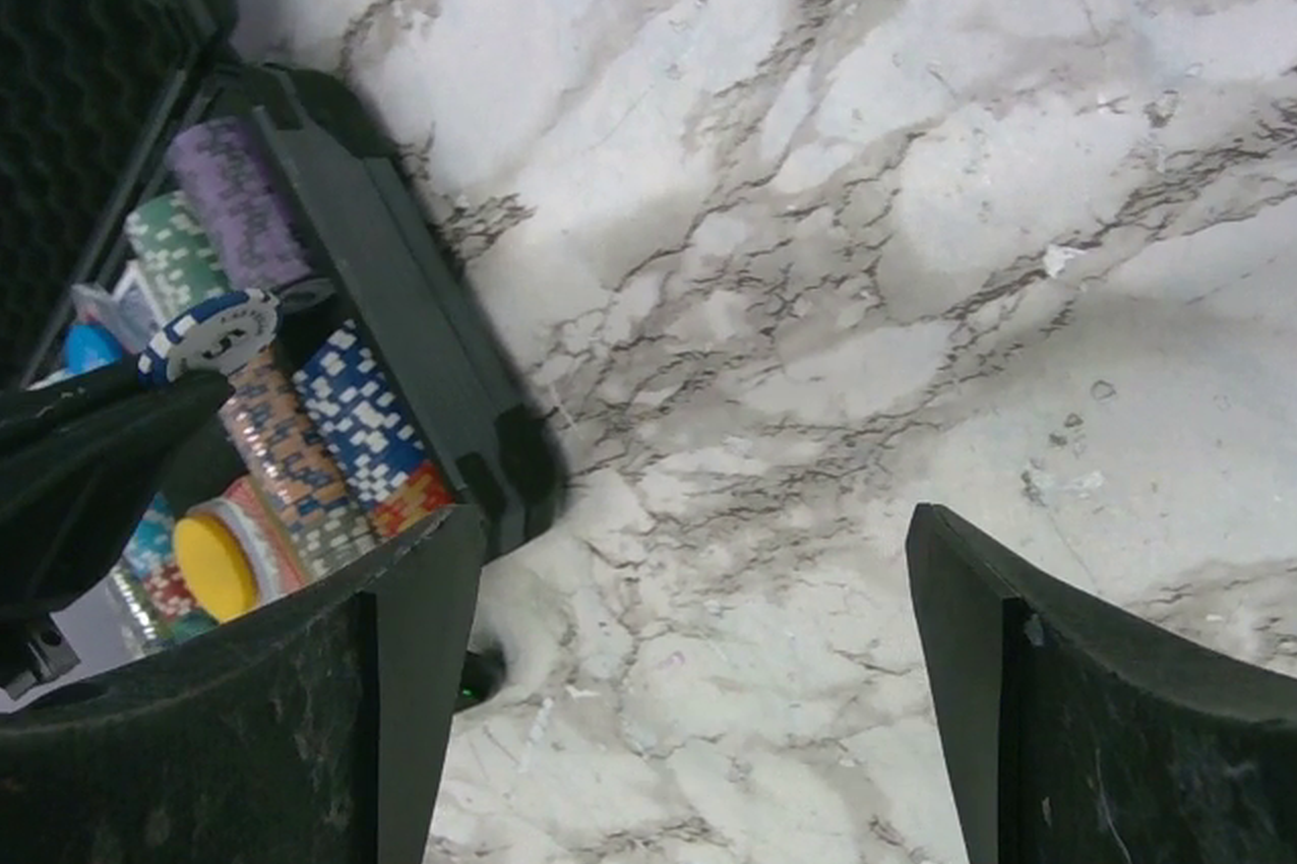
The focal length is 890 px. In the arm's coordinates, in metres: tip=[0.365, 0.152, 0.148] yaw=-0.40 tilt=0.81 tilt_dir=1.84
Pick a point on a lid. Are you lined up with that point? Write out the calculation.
Lid: pixel (49, 21)
Spot straight below the gripper: (961, 371)
Error right in the image ≈ -0.340 m
Error up in the image ≈ 0.116 m
Image right, in the arm's axes = (cos(yaw), sin(yaw)) = (cos(-0.40), sin(-0.40)) = (0.921, -0.389)
Image up, in the arm's axes = (-sin(yaw), cos(yaw)) = (0.389, 0.921)
Move = error right × image right + error up × image up = -0.340 × (0.921, -0.389) + 0.116 × (0.389, 0.921) = (-0.268, 0.239) m
Goal = tip + move = (0.365, 0.152) + (-0.268, 0.239) = (0.097, 0.391) m
Length of the move = √((-0.268)² + 0.239²) = 0.359 m
Lined up (within 0.02 m)? 0.359 ≥ 0.02, so no
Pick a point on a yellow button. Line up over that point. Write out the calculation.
Yellow button: pixel (212, 560)
Spot straight below the gripper: (961, 371)
Error right in the image ≈ -0.297 m
Error up in the image ≈ -0.103 m
Image right, in the arm's axes = (cos(yaw), sin(yaw)) = (cos(-0.40), sin(-0.40)) = (0.921, -0.389)
Image up, in the arm's axes = (-sin(yaw), cos(yaw)) = (0.389, 0.921)
Move = error right × image right + error up × image up = -0.297 × (0.921, -0.389) + (-0.103) × (0.389, 0.921) = (-0.314, 0.021) m
Goal = tip + move = (0.365, 0.152) + (-0.314, 0.021) = (0.051, 0.173) m
Length of the move = √((-0.314)² + 0.021²) = 0.315 m
Lined up to begin with (within 0.02 m)? 0.315 ≥ 0.02, so no
